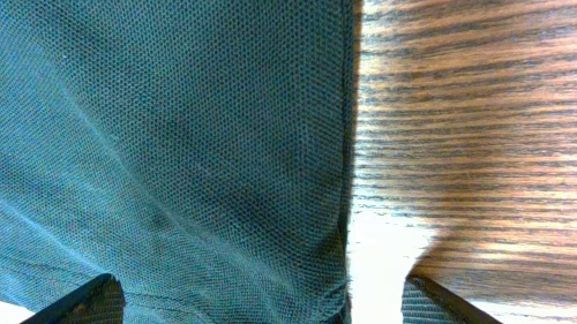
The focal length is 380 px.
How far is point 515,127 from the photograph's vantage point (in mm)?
76

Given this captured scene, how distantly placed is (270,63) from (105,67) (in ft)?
0.13

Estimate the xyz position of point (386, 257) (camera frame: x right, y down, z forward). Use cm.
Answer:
(2.5, 2.4, 9.7)

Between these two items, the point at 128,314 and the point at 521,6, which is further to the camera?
the point at 128,314

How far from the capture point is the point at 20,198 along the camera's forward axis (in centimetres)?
11.2

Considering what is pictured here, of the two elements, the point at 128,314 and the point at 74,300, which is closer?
the point at 74,300

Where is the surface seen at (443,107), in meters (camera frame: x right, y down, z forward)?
(0.031, -0.011, 0.077)

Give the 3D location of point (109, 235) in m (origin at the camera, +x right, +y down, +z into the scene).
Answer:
(-0.055, 0.022, 0.110)

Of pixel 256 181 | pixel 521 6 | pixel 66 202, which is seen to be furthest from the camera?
pixel 66 202

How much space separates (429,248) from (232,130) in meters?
0.06

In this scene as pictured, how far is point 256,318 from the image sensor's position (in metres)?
0.11

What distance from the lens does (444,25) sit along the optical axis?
2.77 inches

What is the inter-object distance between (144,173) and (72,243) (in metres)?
0.05

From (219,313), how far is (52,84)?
0.260 feet

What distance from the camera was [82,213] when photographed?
11.0cm

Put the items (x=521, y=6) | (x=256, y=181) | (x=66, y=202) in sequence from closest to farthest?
(x=521, y=6), (x=256, y=181), (x=66, y=202)

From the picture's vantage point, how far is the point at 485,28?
0.227 feet

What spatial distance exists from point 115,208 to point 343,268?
66 mm

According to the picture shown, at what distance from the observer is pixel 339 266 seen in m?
0.10

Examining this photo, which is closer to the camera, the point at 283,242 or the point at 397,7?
the point at 397,7

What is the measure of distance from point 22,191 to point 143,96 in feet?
0.20

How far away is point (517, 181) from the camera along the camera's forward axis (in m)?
0.08

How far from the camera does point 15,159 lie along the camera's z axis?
4.18 inches
